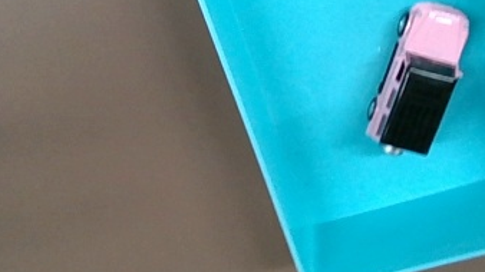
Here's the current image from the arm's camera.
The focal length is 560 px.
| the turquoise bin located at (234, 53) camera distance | 46.5 centimeters |
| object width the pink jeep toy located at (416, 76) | 5.8 centimeters |
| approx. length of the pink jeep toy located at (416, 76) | 13.0 centimeters |
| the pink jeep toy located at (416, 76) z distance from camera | 44.7 centimeters |
